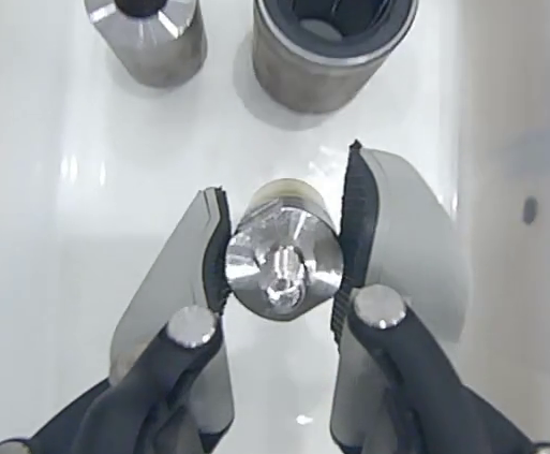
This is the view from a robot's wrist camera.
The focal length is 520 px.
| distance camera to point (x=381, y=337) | 0.085 m |
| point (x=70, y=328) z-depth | 0.219 m |
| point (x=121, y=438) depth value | 0.073 m |
